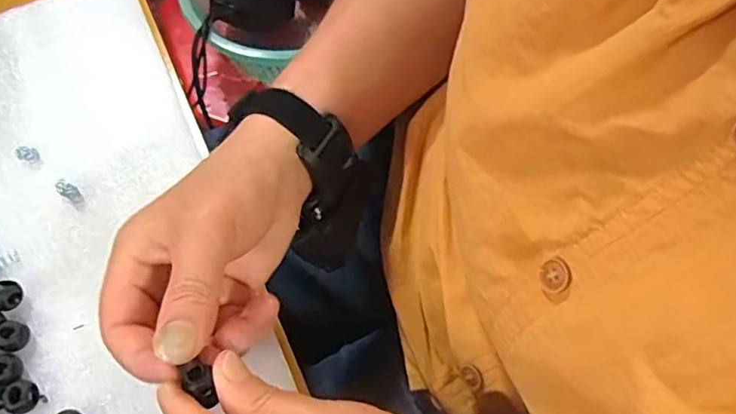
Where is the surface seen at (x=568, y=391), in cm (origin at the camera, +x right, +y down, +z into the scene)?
(7.2, 6.7, 22.4)

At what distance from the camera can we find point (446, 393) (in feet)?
1.102

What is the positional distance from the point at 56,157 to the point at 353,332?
245mm

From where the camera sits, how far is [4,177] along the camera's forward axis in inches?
15.09

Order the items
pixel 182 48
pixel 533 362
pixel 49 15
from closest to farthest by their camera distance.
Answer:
pixel 533 362 < pixel 49 15 < pixel 182 48

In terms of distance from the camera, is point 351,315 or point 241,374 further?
point 351,315

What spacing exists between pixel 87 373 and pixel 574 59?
291mm

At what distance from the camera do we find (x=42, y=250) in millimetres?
360

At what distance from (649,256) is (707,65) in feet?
0.204

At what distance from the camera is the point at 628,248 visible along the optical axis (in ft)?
0.690

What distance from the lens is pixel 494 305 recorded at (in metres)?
0.258

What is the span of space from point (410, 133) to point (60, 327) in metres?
0.240

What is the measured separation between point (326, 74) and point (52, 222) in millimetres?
196

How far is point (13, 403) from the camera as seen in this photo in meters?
0.308

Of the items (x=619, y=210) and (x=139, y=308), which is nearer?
(x=619, y=210)

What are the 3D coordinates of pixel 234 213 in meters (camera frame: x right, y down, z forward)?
(-0.062, 0.003, 0.275)

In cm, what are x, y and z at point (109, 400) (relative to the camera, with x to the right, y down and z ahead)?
(-14.1, 10.5, 32.1)

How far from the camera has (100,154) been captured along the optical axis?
0.389 m

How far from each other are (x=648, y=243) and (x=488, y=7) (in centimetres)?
11.0

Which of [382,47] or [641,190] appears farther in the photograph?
[382,47]

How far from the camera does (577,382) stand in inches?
8.55

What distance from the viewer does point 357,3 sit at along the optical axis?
0.360 metres

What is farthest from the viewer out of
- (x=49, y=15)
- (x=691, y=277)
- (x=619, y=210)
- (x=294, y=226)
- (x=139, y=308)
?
(x=49, y=15)
